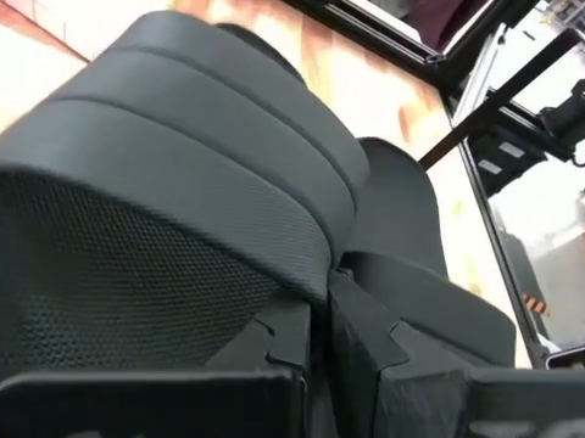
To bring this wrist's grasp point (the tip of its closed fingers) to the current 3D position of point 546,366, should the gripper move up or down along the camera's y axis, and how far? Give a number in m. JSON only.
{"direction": "down", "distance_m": 0.099}

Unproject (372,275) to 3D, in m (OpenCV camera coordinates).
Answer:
(0.027, 0.019, 0.135)

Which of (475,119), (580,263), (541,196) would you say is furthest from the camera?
(541,196)

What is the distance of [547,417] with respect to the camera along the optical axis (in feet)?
0.115

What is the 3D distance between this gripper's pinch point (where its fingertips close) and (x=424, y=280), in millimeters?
49

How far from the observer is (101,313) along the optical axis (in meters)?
0.092

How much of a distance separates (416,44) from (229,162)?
0.592 m

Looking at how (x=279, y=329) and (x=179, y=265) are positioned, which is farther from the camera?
(x=179, y=265)

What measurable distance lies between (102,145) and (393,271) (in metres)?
0.098

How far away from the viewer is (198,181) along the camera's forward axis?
90 mm

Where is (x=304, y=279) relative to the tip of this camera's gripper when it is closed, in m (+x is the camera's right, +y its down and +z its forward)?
(-0.005, -0.006, -0.015)

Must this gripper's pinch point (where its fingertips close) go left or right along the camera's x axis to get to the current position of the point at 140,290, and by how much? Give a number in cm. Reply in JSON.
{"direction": "left", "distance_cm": 4.5}

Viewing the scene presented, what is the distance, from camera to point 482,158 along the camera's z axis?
0.671 meters

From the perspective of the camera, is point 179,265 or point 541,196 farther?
point 541,196

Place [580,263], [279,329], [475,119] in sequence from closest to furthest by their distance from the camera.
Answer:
[279,329]
[475,119]
[580,263]

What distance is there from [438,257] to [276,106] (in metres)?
0.143

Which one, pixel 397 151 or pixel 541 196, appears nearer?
pixel 397 151

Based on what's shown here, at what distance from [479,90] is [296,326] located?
55.6 cm

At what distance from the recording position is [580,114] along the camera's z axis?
62.9 cm

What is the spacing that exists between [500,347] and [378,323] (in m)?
0.099

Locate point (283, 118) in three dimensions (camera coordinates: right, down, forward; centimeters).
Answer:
(-0.3, -2.9, 11.3)

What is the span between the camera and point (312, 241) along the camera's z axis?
0.102 m

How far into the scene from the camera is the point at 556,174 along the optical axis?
11.460ft

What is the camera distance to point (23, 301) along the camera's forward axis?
0.088 metres

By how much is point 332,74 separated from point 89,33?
0.267 m

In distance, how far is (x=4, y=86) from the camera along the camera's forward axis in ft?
0.607

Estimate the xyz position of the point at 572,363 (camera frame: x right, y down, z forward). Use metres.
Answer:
(0.215, 0.111, 0.304)
